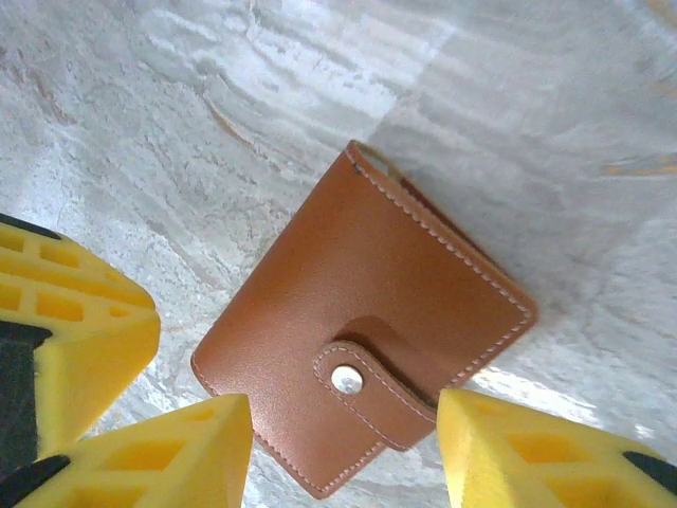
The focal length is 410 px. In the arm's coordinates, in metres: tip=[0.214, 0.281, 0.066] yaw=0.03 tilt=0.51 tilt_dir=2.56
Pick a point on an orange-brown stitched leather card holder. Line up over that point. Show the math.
Orange-brown stitched leather card holder: at (372, 307)
Where the gripper would land: (386, 361)
Error right in the image ≈ -0.005 m
Error up in the image ≈ 0.016 m
Image right, in the arm's axes = (cos(yaw), sin(yaw)) = (cos(0.03), sin(0.03)) = (1.000, 0.030)
Image up, in the arm's axes = (-sin(yaw), cos(yaw)) = (-0.030, 1.000)
Move = error right × image right + error up × image up = -0.005 × (1.000, 0.030) + 0.016 × (-0.030, 1.000) = (-0.005, 0.016) m
Target = tip + move = (0.214, 0.281) + (-0.005, 0.016) = (0.209, 0.297) m
Distance to move = √((-0.005)² + 0.016²) = 0.017 m
Lined up already (within 0.02 m)? 0.017 < 0.02, so yes
